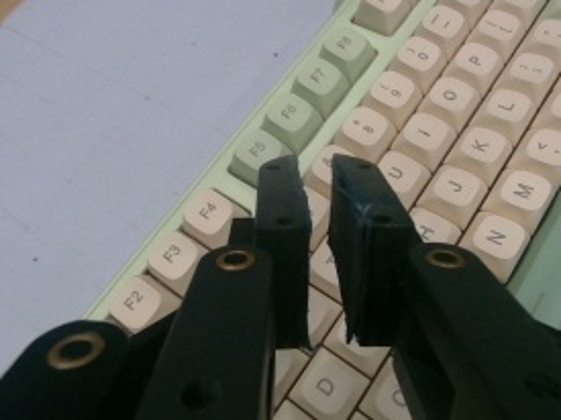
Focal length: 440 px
In this photo, of the spot at pixel <62, 84> and the spot at pixel <7, 215>, the more distant one is the spot at pixel <62, 84>.
Looking through the camera, the spot at pixel <266, 243> is about 82 mm away.
Out of the spot at pixel <498, 268> and the spot at pixel <260, 70>, closest to the camera is the spot at pixel <498, 268>.
